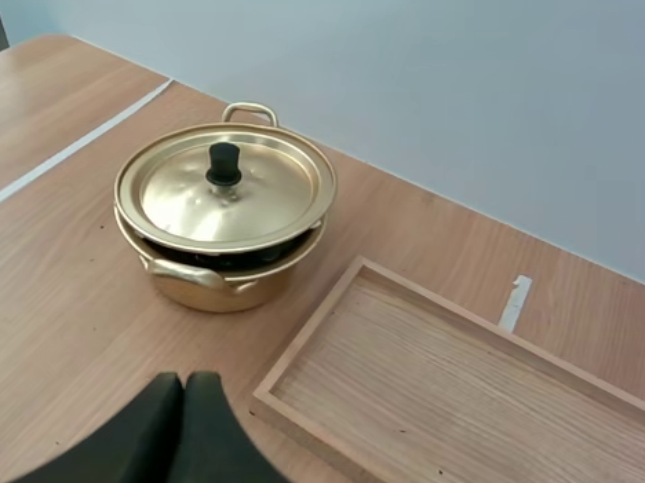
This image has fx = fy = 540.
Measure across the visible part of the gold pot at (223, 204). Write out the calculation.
Real span ≈ 16.5 cm
Edge pixels: (182, 130), (283, 288)
Apparent span = √((283 − 182)² + (288 − 130)²) = 188 px
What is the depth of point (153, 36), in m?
0.64
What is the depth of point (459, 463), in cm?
35.0
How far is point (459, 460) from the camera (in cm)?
35.2
